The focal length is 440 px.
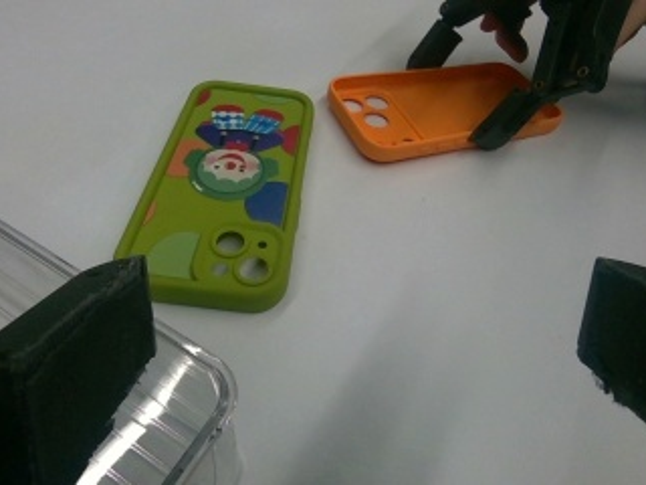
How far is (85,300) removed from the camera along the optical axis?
67 mm

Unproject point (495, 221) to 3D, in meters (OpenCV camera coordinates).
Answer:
(0.096, -0.012, 0.241)

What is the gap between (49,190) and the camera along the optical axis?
222 mm

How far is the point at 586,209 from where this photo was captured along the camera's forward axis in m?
0.255

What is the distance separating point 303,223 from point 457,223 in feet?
0.273

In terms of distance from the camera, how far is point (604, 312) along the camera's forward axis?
79 millimetres

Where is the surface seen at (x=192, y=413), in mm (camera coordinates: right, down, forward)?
(-48, 63, 162)

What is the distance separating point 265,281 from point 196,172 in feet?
0.249

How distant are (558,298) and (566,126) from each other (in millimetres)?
155

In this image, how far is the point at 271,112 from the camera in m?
0.263

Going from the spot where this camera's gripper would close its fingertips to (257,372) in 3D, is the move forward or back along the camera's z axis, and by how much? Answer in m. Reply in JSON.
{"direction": "forward", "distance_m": 0.061}

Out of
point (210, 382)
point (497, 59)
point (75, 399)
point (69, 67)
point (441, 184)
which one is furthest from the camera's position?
point (497, 59)

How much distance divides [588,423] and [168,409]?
165 mm

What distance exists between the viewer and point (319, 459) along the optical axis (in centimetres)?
15.7

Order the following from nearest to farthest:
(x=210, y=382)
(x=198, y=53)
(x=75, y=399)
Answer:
(x=75, y=399), (x=210, y=382), (x=198, y=53)

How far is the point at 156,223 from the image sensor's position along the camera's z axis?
201mm

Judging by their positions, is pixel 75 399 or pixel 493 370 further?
pixel 493 370

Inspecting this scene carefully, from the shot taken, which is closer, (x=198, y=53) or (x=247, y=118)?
(x=247, y=118)

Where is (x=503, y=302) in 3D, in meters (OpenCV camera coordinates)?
(0.086, 0.028, 0.208)

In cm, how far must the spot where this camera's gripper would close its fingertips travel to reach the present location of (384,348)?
8.4

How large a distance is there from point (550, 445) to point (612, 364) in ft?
0.372

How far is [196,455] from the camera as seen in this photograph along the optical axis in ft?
0.488

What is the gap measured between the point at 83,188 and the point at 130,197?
0.081 feet

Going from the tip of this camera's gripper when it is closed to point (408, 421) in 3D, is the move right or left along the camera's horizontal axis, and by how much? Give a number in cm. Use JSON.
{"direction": "right", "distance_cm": 2.2}

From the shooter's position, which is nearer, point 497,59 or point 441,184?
point 441,184

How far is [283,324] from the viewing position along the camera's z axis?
18.9 centimetres

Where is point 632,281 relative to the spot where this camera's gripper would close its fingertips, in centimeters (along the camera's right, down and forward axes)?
(4.2, -0.1, -4.0)
